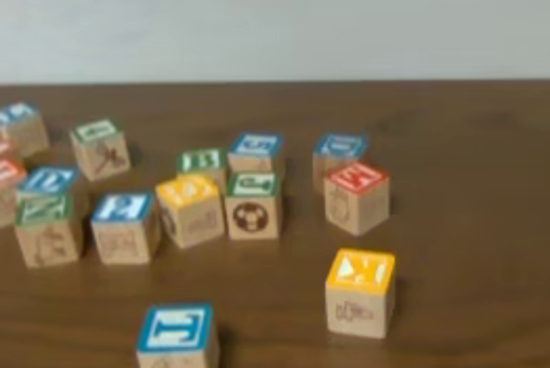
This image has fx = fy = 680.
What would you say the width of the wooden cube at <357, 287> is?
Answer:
Approximately 3.4cm.
